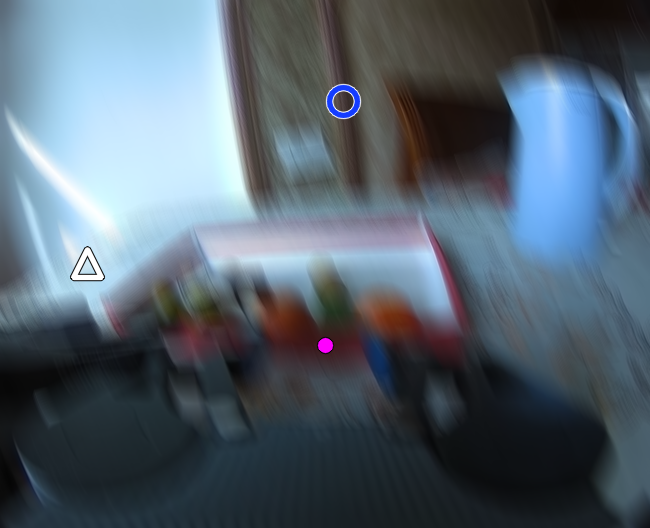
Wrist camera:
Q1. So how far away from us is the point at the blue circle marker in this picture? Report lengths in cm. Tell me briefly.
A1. I'd estimate 100.7cm.

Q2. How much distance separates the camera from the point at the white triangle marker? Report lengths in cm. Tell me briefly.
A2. I'd say 53.0cm.

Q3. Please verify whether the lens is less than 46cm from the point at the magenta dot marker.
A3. yes

